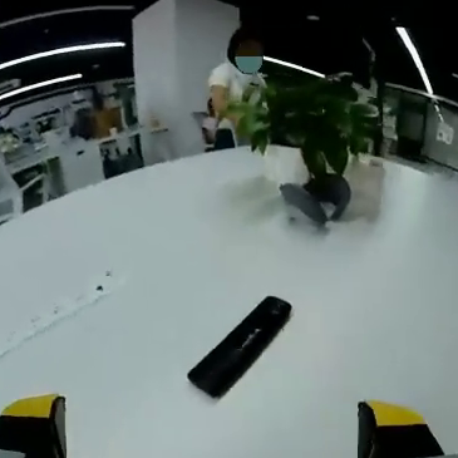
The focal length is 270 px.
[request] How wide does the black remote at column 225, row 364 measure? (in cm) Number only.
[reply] 4.2
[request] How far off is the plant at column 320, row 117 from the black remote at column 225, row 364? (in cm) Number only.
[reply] 49.6
